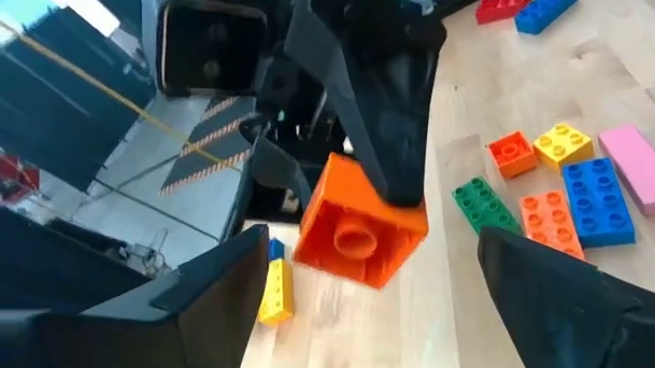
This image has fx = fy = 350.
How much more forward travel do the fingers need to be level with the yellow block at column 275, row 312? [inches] That'd be 7.5 in.
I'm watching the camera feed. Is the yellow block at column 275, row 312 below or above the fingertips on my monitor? The yellow block at column 275, row 312 appears below the fingertips in the camera image.
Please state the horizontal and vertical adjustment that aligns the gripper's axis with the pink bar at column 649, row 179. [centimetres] Shift 20.1 cm right and 2.4 cm down.
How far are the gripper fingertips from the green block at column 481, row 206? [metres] Approximately 0.215 m.
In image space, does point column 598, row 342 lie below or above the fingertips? Point column 598, row 342 appears below the fingertips in the photo.
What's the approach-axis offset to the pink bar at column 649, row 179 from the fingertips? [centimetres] 13.2 cm along the approach axis.
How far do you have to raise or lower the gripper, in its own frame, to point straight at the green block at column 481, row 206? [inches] It's 2.5 in down in the gripper's frame.
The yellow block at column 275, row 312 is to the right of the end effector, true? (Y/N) N.
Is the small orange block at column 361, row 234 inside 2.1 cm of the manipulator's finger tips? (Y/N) Y.
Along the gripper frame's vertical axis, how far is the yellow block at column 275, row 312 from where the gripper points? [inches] Go 7.5 in down.
